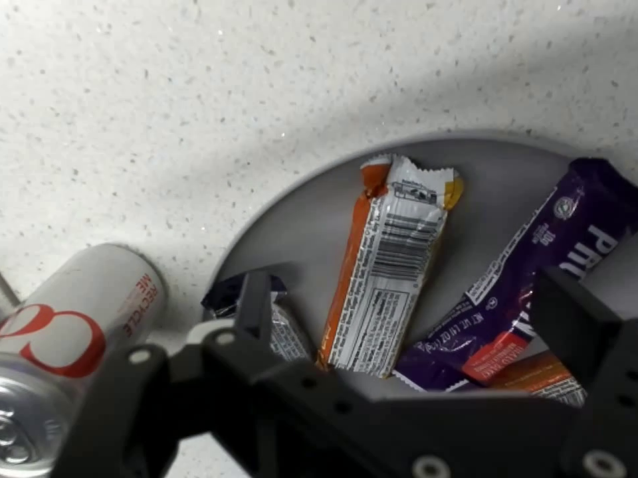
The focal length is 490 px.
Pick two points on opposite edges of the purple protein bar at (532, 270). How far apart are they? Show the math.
Real size ≈ 14.1 cm
Opposite edges: (412, 385), (627, 181)
Apparent size = √((627 - 412)² + (385 - 181)²) = 296 px
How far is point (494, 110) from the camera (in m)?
0.222
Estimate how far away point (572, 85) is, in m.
0.215
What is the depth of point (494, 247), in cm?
24.8
